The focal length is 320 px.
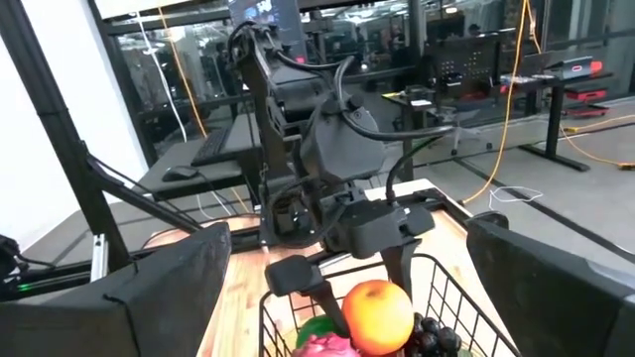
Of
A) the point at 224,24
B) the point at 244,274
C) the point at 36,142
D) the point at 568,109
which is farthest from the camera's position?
the point at 568,109

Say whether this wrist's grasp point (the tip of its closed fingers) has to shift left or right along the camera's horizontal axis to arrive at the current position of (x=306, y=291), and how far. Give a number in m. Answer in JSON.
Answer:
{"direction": "left", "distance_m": 0.028}

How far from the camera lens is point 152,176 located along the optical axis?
3.624 ft

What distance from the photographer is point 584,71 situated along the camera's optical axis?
8.206ft

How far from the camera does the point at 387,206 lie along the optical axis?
31.6 centimetres

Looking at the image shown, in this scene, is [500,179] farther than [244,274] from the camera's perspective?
Yes

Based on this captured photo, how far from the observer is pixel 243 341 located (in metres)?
0.484

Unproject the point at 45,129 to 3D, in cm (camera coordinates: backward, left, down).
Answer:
(-56.6, 49.9, -8.7)

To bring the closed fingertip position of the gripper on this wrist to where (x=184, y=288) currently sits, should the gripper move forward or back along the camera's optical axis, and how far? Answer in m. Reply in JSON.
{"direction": "back", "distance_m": 0.033}

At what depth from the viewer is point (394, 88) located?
3974mm

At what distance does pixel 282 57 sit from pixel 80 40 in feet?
11.520

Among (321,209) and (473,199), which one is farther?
(473,199)

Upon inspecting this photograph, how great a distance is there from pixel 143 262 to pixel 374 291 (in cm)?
29.8

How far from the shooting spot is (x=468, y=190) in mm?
2725

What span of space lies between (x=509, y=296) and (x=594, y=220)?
2649 mm

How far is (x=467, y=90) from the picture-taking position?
8.075 feet

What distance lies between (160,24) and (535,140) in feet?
13.769

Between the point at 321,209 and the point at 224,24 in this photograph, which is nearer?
the point at 321,209

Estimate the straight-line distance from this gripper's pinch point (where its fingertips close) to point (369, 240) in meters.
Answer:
0.195

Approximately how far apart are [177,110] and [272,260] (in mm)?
3358

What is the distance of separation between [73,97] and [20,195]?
944 millimetres

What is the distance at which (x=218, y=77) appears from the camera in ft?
11.494

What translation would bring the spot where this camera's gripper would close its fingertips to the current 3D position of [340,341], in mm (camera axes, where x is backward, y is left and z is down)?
(-183, -5, 132)

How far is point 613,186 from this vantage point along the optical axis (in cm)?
244.1

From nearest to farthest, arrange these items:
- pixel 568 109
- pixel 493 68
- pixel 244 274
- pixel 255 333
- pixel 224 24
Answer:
pixel 255 333, pixel 244 274, pixel 493 68, pixel 224 24, pixel 568 109

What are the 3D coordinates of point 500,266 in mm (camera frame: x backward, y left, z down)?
(-89, -49, 25)

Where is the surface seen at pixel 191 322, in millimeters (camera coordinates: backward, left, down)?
(-81, 34, 37)
